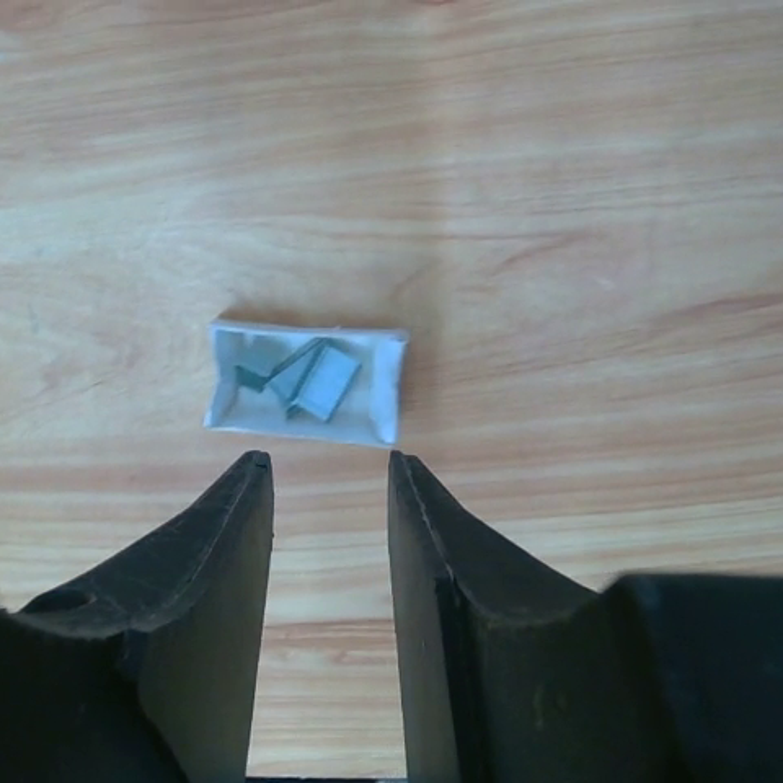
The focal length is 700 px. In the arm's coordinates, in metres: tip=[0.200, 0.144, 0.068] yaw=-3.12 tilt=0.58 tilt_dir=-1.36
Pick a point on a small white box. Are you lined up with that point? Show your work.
Small white box: at (247, 411)
Spot straight below the gripper: (331, 397)
Gap right in the image ≈ -0.023 m
Gap up in the image ≈ -0.005 m
Image right, in the arm's axes = (cos(yaw), sin(yaw)) = (cos(-3.12), sin(-3.12)) = (-1.000, -0.022)
Image up, in the arm's axes = (-sin(yaw), cos(yaw)) = (0.022, -1.000)
Move = gap right × image right + gap up × image up = -0.023 × (-1.000, -0.022) + (-0.005) × (0.022, -1.000) = (0.023, 0.006) m
Target = tip + move = (0.200, 0.144) + (0.023, 0.006) = (0.223, 0.150) m
Length of the move = √(0.023² + 0.006²) = 0.024 m
Lined up (within 0.02 m)? 0.024 ≥ 0.02, so no
